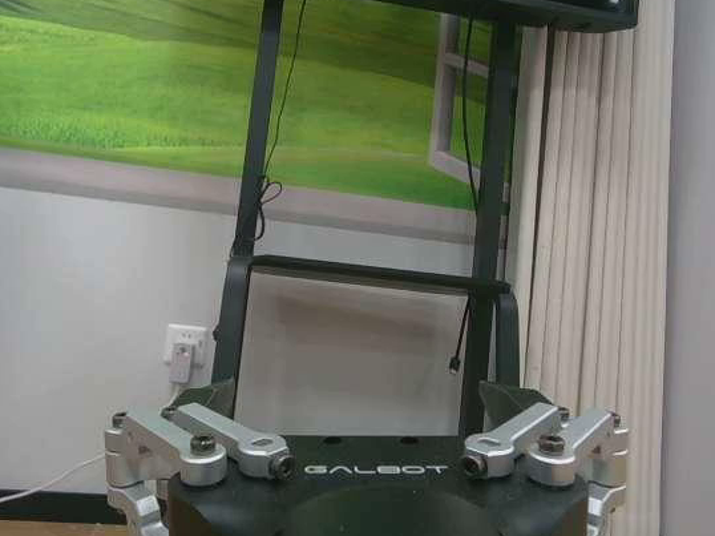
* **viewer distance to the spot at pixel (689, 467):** 114 centimeters
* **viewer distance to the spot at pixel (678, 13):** 130 centimeters
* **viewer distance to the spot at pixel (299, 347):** 118 centimeters
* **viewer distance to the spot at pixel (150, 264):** 111 centimeters
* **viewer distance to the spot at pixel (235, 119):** 117 centimeters
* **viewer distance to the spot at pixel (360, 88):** 123 centimeters
